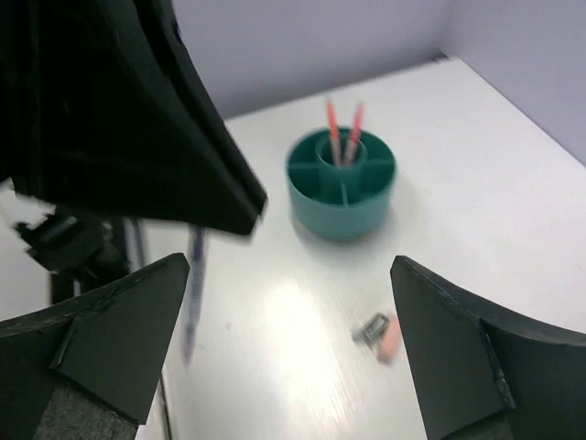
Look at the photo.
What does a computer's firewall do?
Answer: A firewall monitors network traffic and blocks connections that its rules don't allow.
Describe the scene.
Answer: A white table stands against a pale wall, with a round divided holder and a couple of small items on it. Dark gripper parts fill the lower corners, and a large dark shape covers the upper left. The view is rather blurry.
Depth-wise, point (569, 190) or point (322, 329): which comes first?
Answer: Checking point (569, 190) against point (322, 329), the one with less depth is point (322, 329).
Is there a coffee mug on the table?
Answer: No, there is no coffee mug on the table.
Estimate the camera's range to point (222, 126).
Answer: The z-distance from the camera to point (222, 126) is 0.150 meters.
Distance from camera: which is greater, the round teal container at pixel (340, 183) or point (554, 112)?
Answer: Of the round teal container at pixel (340, 183) and point (554, 112), the one farther from the camera is point (554, 112).
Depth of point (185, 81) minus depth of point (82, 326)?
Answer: With point (82, 326) set to zero depth, point (185, 81) sits at 0.054 meters.
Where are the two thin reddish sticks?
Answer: They are standing in the round teal container.
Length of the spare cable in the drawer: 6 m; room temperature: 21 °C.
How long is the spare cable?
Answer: The spare cable is 6 m long.
